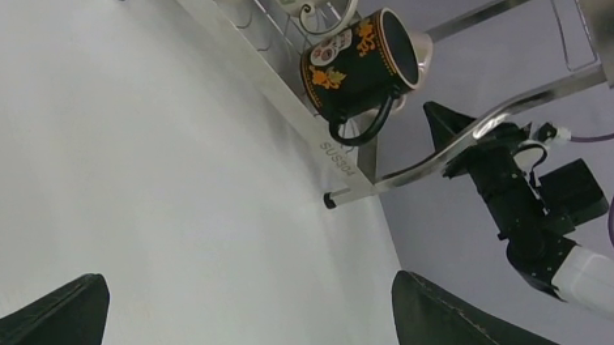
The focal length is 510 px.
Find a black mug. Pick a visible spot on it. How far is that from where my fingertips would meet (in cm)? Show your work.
Where the fingertips would meet: pixel (247, 286), depth ≈ 14.9 cm
Black mug: pixel (358, 72), depth ≈ 58.9 cm
Ahead = object depth − fingertip depth = 58.9 − 14.9 = 44.0 cm
Right of the fingertips ≈ 13.1 cm
Down from the fingertips ≈ -19.0 cm
Straight-line distance = √(ahead² + right² + down²) = √(44.0² + 13.1² + (-19.0)²) = 49.7 cm
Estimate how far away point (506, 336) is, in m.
0.093
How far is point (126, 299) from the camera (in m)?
0.418
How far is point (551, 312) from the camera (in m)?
0.773
